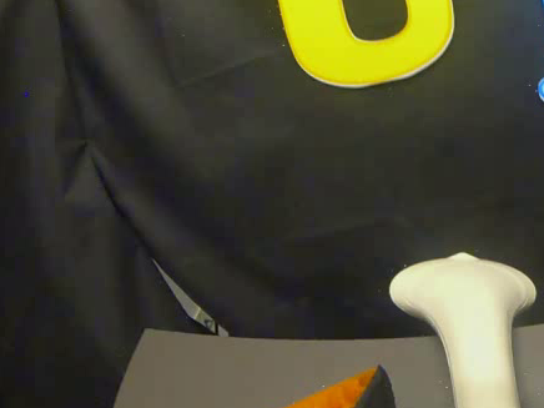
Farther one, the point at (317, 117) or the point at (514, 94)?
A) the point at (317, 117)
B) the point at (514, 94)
A) the point at (317, 117)
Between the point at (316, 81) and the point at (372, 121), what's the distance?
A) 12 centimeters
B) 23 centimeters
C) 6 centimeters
A) 12 centimeters
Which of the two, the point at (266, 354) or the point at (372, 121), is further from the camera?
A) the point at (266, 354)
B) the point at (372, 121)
B) the point at (372, 121)
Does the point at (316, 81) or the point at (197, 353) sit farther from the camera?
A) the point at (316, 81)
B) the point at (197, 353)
A) the point at (316, 81)
